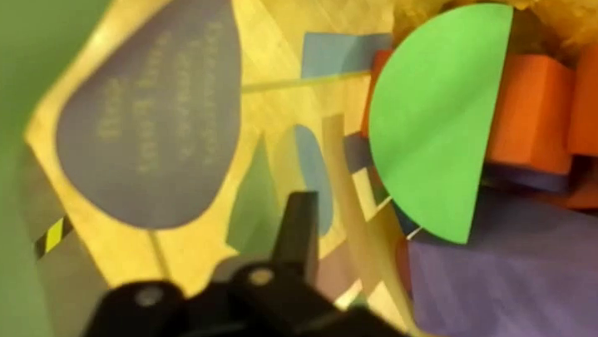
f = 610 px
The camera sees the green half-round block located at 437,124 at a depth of 20 centimeters.
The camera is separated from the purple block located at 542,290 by 20 centimeters.
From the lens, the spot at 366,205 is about 23 centimeters away.
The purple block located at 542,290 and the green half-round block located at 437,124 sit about 7 centimeters from each other.
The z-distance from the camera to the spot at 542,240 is 21 centimeters.
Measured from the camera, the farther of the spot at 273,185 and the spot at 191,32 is the spot at 273,185.
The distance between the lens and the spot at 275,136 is 19 centimeters.
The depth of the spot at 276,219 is 18 centimeters.
